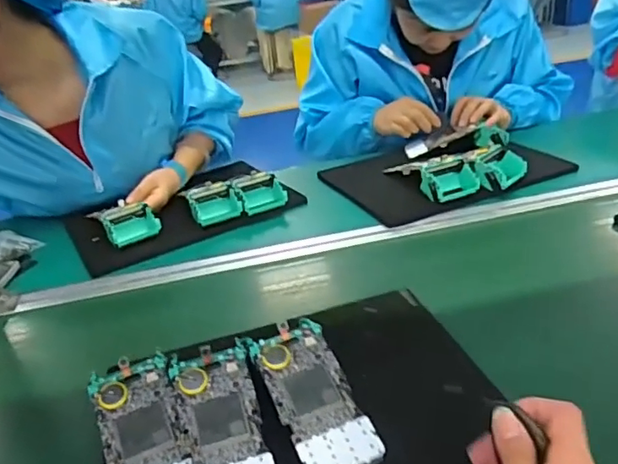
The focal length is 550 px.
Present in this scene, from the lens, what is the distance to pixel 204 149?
1.01 m

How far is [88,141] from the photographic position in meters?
0.87

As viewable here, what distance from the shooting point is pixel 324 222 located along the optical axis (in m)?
0.89

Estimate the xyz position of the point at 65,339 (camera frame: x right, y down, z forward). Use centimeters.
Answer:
(-33.9, 14.9, 75.8)

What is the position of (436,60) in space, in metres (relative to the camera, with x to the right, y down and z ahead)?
(0.264, -0.356, 1.162)

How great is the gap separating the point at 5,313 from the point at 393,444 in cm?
52.8

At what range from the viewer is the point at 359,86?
3.707ft

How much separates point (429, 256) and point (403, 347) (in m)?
0.20

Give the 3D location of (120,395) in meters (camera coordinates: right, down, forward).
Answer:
(-0.166, 0.143, 0.479)

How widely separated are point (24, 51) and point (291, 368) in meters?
0.65

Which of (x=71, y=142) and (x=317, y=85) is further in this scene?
(x=317, y=85)

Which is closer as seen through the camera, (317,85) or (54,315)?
(54,315)

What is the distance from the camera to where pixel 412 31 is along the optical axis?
102.7 cm

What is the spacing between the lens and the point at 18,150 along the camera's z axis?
3.006 feet

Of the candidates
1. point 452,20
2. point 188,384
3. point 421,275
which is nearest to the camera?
point 188,384

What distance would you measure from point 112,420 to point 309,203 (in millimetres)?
516

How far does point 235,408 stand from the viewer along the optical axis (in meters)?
0.47

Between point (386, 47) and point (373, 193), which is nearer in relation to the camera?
point (373, 193)

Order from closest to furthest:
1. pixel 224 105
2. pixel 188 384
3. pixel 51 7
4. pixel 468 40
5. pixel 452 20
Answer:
pixel 188 384 < pixel 51 7 < pixel 452 20 < pixel 224 105 < pixel 468 40

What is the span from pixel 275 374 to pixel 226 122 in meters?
0.64

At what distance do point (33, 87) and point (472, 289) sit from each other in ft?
2.35

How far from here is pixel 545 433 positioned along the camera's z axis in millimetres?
352

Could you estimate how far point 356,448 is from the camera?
442 millimetres
